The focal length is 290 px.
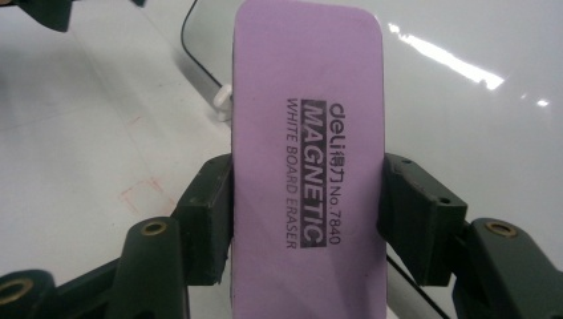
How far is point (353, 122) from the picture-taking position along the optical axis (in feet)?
0.307

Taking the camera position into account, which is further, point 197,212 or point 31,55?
point 31,55

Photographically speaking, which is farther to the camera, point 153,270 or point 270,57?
point 270,57

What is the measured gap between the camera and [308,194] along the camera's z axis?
0.302 ft

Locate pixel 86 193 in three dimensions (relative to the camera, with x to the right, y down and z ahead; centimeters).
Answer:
(-14.2, 2.5, 21.0)

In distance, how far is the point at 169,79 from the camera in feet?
1.029

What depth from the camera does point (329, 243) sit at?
9.3cm

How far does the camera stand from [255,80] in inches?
3.61

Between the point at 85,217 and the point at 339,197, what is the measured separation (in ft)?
0.616

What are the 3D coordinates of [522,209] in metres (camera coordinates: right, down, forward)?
(0.116, 0.024, 0.138)

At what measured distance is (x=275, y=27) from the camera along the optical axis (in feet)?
0.302

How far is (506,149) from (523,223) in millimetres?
37

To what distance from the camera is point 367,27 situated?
96 mm

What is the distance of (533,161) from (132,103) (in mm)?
309

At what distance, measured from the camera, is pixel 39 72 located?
0.972 ft

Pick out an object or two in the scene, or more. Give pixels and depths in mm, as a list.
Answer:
- purple eraser (308, 165): 92 mm

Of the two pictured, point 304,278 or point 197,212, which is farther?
point 304,278

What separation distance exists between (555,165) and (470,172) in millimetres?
33
